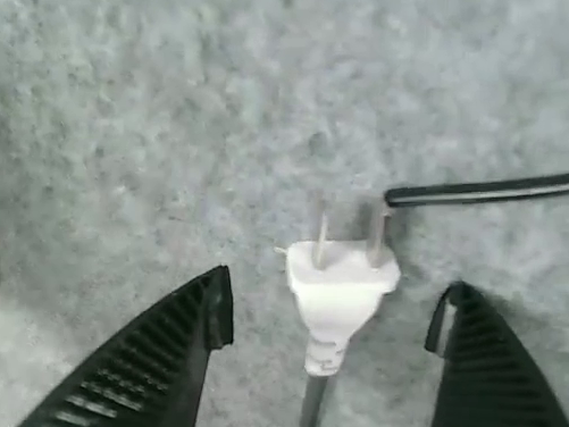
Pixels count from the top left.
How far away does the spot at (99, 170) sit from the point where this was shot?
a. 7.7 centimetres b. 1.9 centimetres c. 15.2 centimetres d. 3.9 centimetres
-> c. 15.2 centimetres
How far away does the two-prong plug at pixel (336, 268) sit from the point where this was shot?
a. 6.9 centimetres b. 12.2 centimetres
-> b. 12.2 centimetres
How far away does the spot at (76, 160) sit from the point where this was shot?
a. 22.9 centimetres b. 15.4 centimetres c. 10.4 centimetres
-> b. 15.4 centimetres
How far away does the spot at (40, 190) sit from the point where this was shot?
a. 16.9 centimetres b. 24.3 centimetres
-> a. 16.9 centimetres
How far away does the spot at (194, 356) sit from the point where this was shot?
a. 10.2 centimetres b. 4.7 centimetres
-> a. 10.2 centimetres
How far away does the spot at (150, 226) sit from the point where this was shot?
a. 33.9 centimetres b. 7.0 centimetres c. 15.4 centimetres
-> c. 15.4 centimetres
